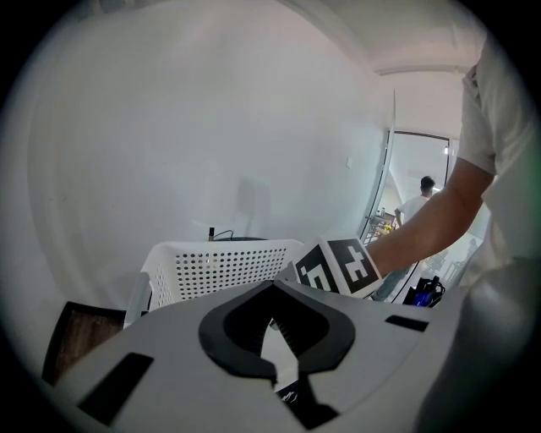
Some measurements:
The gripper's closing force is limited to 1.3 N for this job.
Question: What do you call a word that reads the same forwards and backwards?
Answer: A palindrome

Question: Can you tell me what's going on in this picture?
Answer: A wide-angle gripper camera looks toward a white perforated basket by a plain wall, with a person's arm reaching in from the right and someone else standing in the background near a glass door.

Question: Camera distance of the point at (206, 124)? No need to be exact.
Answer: around 47cm

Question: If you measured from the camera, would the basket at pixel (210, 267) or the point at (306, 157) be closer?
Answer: the basket at pixel (210, 267)

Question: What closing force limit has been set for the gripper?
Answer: 1.3 N

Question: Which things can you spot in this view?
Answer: A white basket, a block with black-and-white marker patterns, a person's arm, another person, a glass door, a plain wall and part of the gripper.

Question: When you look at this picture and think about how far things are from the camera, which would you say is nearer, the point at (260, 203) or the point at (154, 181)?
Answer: the point at (154, 181)

